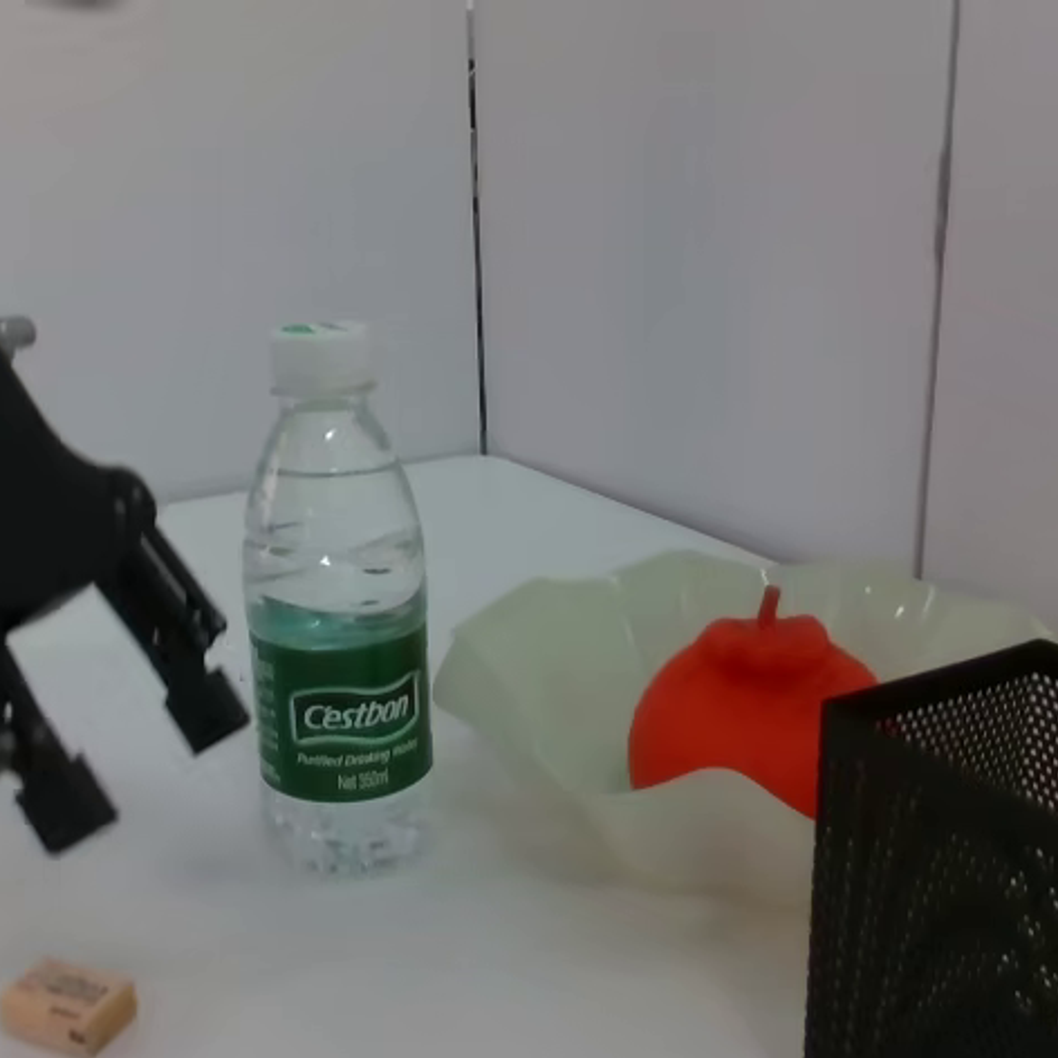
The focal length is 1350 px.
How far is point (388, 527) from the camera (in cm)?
42.8
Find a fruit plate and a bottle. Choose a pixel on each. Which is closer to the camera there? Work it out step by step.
Fruit plate: pixel (550, 671), depth ≈ 52.9 cm
Bottle: pixel (335, 588), depth ≈ 42.3 cm
Compare the depths: 42.3 < 52.9
Closer: bottle
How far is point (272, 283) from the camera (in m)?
0.92
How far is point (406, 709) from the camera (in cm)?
43.9
